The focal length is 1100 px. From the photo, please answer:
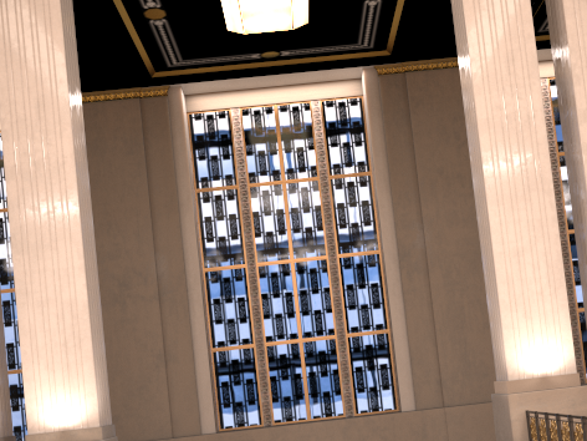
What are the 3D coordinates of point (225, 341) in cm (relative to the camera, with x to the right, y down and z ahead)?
(-112, 202, 1818)

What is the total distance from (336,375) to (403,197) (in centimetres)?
314

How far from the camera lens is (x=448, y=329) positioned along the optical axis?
17.5 metres

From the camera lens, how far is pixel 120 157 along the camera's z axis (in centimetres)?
1799

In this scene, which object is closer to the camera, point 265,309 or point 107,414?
point 107,414

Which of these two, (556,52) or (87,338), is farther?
(556,52)

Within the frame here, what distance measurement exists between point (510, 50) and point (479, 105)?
0.66 metres

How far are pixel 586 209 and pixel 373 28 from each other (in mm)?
6508

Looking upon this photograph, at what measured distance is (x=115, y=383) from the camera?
57.2 feet

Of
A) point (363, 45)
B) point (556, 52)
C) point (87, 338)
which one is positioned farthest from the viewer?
point (363, 45)

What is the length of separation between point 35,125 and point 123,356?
7.03 meters

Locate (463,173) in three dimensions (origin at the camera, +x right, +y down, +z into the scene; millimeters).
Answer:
(2779, -758, 17895)

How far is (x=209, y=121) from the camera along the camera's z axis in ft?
61.5

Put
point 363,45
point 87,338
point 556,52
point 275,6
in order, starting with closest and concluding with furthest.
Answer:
1. point 87,338
2. point 556,52
3. point 275,6
4. point 363,45

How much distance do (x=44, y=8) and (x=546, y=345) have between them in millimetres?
6087

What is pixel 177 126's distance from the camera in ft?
59.6

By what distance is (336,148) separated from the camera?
734 inches

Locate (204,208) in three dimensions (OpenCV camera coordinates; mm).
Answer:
(-1478, -185, 18518)

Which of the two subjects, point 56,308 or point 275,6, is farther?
point 275,6

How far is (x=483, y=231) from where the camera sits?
1140 cm

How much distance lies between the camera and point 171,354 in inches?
691

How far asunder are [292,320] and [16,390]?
4659 mm

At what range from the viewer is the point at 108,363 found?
17.5m
